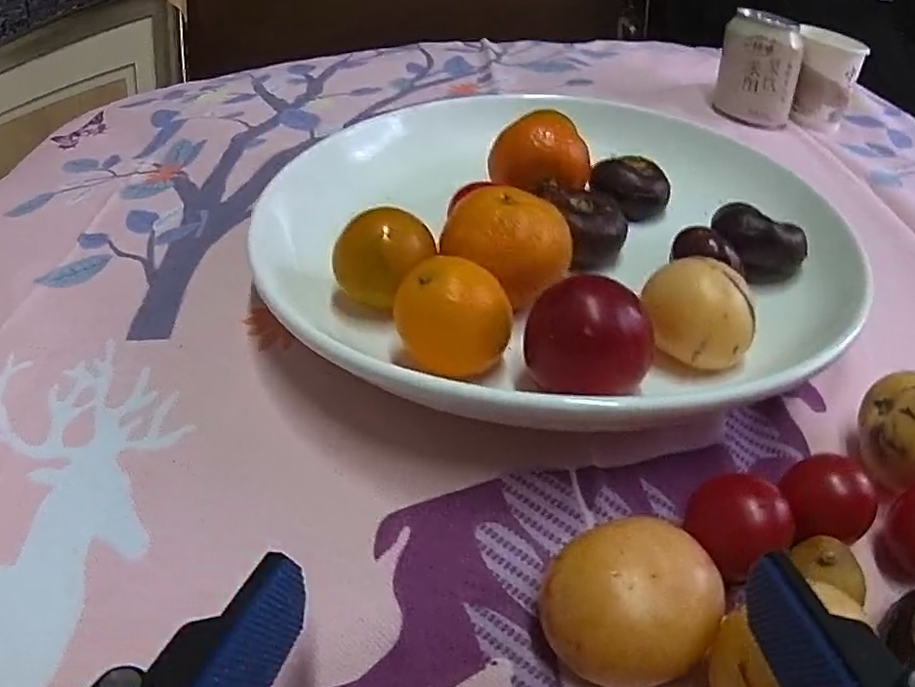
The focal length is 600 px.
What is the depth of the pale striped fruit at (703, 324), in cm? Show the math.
True size ≈ 3.9 cm
Edge pixels: (683, 258), (719, 372)
Size in pixels = √((719 − 683)² + (372 − 258)²) = 120 px
Distance from the camera = focal length × true size ÷ size in pixels = 600 × 3.9 ÷ 120 = 19.5 cm
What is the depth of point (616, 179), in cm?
26.3
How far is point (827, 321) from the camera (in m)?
0.202
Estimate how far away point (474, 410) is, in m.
0.157
